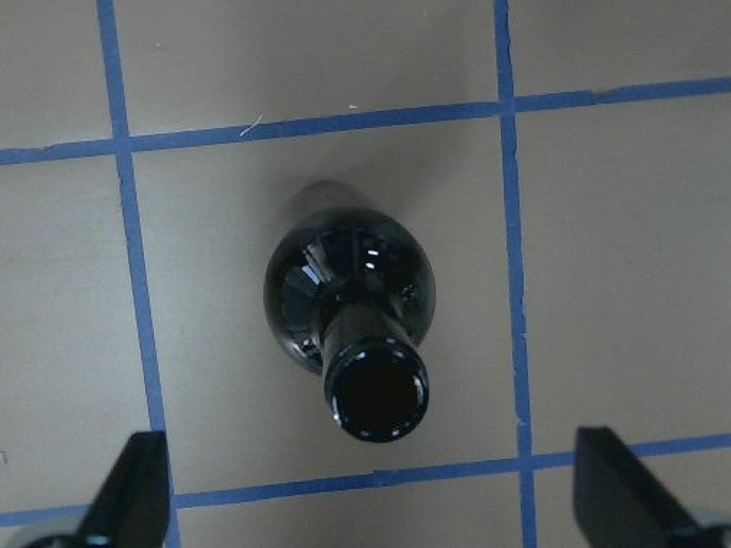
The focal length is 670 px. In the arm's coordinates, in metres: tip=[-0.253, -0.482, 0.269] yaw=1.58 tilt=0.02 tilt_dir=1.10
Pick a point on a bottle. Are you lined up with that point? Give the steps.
Bottle: pixel (350, 288)
Where the gripper would land: (359, 407)
Error right in the picture ≈ 0.002 m
Error up in the picture ≈ 0.017 m
Picture right, in the arm's axes = (cos(yaw), sin(yaw)) = (cos(1.58), sin(1.58)) = (-0.009, 1.000)
Picture up, in the arm's axes = (-sin(yaw), cos(yaw)) = (-1.000, -0.009)
Move = error right * picture right + error up * picture up = 0.002 * (-0.009, 1.000) + 0.017 * (-1.000, -0.009) = (-0.017, 0.002) m
Target = tip + move = (-0.253, -0.482) + (-0.017, 0.002) = (-0.270, -0.480) m
Length of the move = sqrt((-0.017)^2 + 0.002^2) = 0.017 m
Lined up (within 0.02 m)? 0.017 < 0.02, so yes
